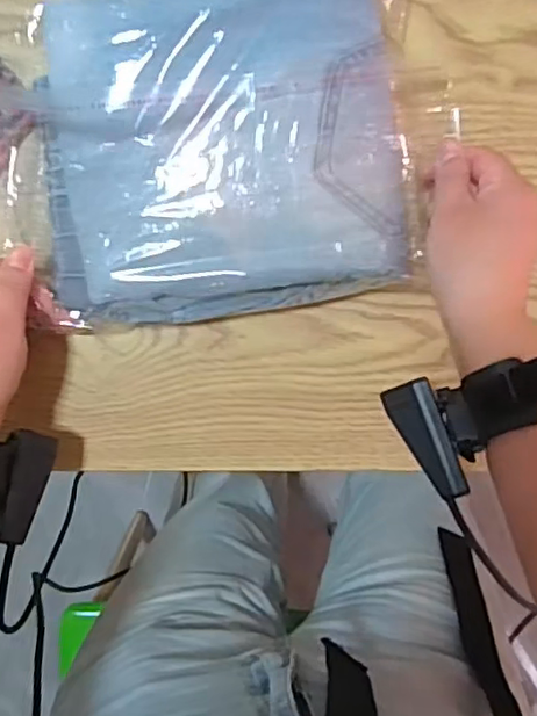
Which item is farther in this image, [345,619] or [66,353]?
[345,619]

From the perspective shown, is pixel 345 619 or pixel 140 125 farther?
pixel 345 619

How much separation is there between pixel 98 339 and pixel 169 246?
0.314 feet

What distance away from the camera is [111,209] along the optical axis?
41.5 centimetres

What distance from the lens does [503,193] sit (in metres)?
0.40

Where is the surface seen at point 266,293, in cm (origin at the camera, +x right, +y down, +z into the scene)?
(-0.1, -4.1, 43.3)

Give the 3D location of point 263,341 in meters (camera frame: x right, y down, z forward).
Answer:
(-0.004, -0.011, 0.474)

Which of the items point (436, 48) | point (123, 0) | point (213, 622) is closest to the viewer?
point (123, 0)

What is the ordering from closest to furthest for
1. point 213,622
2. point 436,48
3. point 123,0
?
point 123,0 → point 436,48 → point 213,622

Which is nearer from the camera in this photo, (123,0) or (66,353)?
(123,0)

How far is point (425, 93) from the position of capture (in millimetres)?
442

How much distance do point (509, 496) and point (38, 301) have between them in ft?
0.96

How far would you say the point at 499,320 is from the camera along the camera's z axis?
0.38 metres

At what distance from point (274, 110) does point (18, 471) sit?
26.5 centimetres

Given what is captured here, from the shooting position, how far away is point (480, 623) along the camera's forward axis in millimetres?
560

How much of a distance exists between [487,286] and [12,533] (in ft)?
1.02

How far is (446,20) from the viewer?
45.1 centimetres

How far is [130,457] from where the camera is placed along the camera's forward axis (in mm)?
487

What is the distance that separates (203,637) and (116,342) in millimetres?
227

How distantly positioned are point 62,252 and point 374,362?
0.732 ft

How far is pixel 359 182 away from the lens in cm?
41.7

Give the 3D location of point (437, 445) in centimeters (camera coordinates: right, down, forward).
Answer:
(9.5, 4.9, 40.1)

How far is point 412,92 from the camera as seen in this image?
0.44 meters
